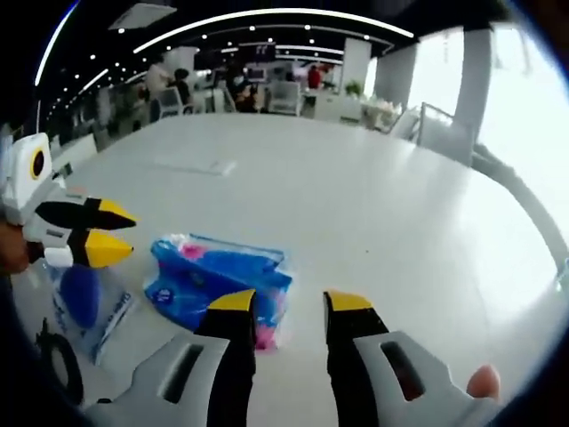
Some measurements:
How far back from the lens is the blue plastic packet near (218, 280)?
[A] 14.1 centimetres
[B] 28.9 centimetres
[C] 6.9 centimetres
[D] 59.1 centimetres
A
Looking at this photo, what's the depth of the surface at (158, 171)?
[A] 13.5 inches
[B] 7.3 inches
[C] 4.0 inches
A
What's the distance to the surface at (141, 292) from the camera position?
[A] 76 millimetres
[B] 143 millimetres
B
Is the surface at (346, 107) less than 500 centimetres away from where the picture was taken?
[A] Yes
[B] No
A
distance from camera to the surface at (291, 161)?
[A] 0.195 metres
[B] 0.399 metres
B
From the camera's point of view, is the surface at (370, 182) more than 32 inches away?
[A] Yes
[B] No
B
